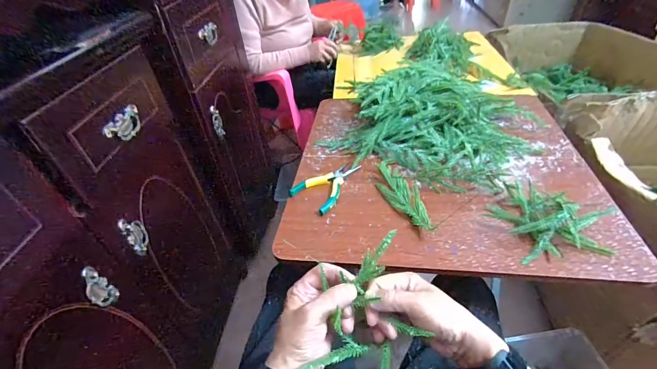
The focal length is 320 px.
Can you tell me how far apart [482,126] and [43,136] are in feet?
2.514

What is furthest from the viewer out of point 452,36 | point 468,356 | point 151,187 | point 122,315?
point 452,36

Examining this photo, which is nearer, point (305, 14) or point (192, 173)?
point (192, 173)

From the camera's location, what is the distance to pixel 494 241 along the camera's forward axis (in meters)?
0.517

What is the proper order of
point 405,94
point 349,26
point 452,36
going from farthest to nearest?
point 349,26 > point 452,36 > point 405,94

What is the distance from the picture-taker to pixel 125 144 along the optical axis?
1.885 feet

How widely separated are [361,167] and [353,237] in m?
0.189

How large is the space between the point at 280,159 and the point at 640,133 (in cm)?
114.8

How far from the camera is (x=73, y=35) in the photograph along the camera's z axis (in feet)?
1.570

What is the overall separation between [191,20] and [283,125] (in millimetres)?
611

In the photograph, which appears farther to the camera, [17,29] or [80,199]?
[80,199]

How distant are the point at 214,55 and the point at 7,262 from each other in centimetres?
60.3

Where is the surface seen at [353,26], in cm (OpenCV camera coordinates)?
(14.5, -90.0, 183.3)

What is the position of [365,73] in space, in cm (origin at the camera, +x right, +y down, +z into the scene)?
(12.6, -37.5, 109.1)

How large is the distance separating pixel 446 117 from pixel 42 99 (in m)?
0.696

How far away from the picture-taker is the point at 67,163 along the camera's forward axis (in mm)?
469

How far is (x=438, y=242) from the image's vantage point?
52.9 centimetres

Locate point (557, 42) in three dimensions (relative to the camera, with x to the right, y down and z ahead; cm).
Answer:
(95.2, -59.1, 134.1)

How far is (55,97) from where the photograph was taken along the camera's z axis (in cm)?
44.5

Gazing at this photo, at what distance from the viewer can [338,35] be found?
1272 millimetres

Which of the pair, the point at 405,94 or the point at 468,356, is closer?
the point at 468,356

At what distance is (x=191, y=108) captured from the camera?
73.6cm

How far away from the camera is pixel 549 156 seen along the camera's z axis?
0.657m
